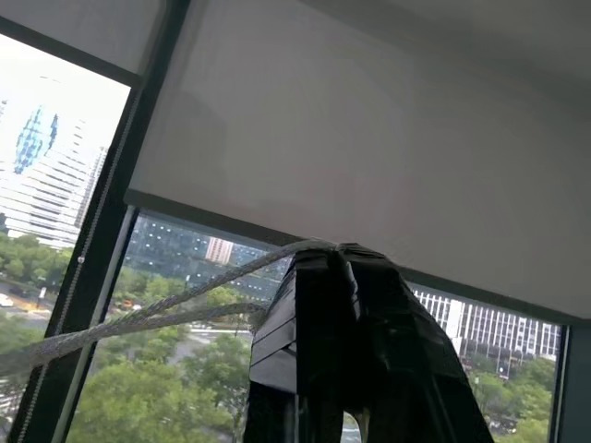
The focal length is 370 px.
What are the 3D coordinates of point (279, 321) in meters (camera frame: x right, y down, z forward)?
(-0.002, 0.017, 0.064)

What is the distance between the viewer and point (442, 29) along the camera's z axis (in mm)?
869

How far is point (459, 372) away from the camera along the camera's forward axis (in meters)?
0.060

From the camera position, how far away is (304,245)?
0.090 m

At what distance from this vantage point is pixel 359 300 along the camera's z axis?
6.5cm

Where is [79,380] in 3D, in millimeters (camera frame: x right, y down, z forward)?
(-422, 311, 710)

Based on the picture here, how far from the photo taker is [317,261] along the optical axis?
0.080 m

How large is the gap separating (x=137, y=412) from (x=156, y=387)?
0.060 m

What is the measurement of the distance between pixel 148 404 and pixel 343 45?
2.976ft

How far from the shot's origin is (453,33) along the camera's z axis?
875 mm

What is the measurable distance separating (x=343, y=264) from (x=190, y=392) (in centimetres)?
81.9

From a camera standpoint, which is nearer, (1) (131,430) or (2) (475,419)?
(2) (475,419)

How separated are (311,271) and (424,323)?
24mm

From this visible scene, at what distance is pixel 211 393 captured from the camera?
792mm

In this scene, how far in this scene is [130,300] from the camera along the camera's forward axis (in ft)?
2.417

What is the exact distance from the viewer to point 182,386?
776 mm

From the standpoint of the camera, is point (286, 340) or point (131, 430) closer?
point (286, 340)

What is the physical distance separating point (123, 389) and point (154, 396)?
0.066 metres

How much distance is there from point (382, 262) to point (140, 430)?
85.4 centimetres

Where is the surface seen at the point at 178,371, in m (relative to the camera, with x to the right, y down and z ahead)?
(-0.244, 0.318, 0.777)
